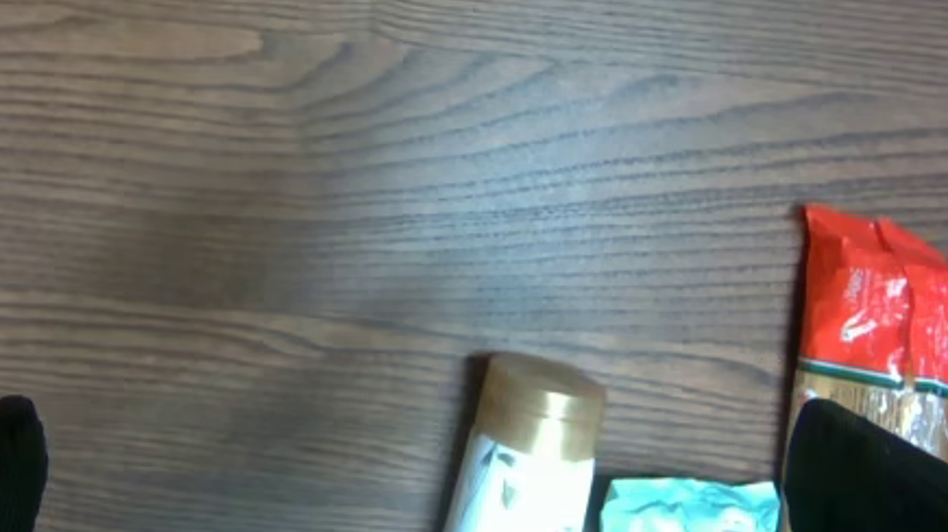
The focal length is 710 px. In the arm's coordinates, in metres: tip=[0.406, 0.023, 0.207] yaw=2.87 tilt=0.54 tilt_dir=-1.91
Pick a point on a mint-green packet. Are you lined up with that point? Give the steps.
Mint-green packet: pixel (687, 526)
Going straight down, the gripper lands at: (380, 307)
Error right in the picture ≈ 0.124 m
Error up in the picture ≈ -0.085 m
Picture right, in the arm's axes = (cos(yaw), sin(yaw)) = (cos(2.87), sin(2.87)) = (-0.963, 0.268)
Picture up, in the arm's axes = (-sin(yaw), cos(yaw)) = (-0.268, -0.963)
Move = error right · picture right + error up · picture up = 0.124 · (-0.963, 0.268) + (-0.085) · (-0.268, -0.963) = (-0.097, 0.115) m
New position = tip + move = (0.406, 0.023) + (-0.097, 0.115) = (0.309, 0.138) m
Length of the move = √((-0.097)² + 0.115²) = 0.150 m
Lined up (within 0.02 m)? 0.150 ≥ 0.02, so no
